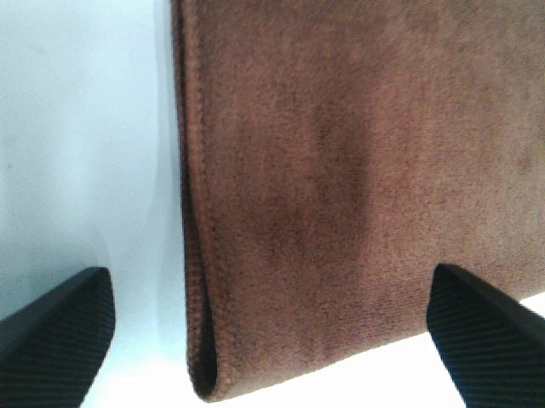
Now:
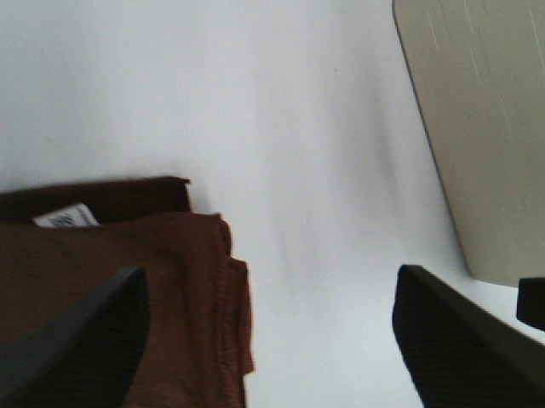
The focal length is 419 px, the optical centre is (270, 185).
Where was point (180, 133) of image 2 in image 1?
out of view
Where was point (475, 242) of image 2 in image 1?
out of view
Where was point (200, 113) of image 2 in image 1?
out of view
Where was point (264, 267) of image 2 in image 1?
out of view
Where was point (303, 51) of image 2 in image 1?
out of view
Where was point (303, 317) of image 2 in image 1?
out of view
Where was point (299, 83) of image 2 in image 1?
out of view
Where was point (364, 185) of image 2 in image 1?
out of view
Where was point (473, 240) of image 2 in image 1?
out of view
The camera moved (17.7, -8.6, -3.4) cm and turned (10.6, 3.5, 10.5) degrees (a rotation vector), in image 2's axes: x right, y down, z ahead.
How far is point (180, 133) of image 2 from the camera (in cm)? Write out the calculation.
Same point in image 1: out of view, so can't triangulate
Depth by eye ≈ 27.7 cm
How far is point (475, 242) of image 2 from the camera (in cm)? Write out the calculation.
Same point in image 1: out of view, so can't triangulate
Depth by eye ≈ 38.6 cm
